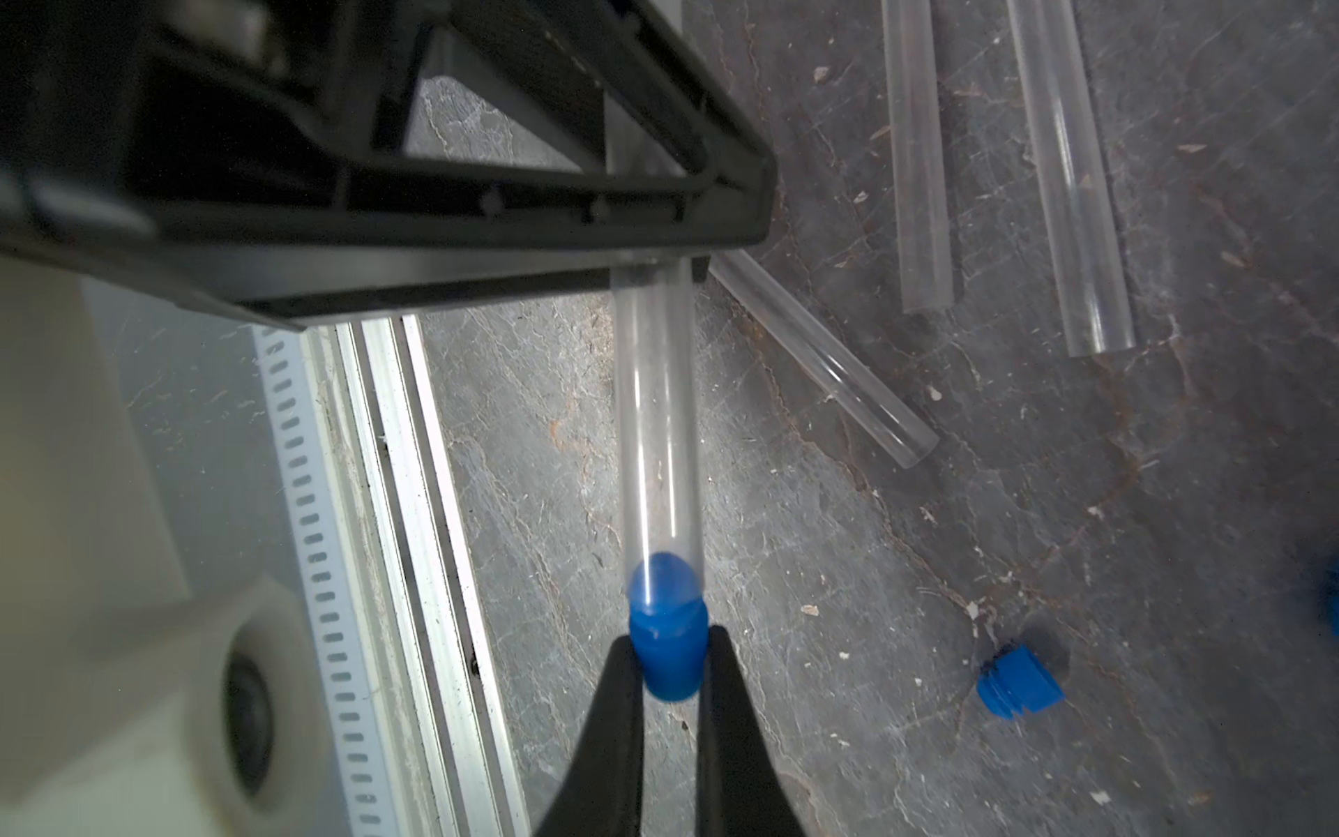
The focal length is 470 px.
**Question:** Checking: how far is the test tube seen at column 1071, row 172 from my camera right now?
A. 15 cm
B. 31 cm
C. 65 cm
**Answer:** A

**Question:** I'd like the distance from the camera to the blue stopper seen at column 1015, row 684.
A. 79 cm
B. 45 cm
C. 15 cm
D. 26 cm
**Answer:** C

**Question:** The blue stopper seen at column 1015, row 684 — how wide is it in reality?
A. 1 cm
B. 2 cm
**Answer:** B

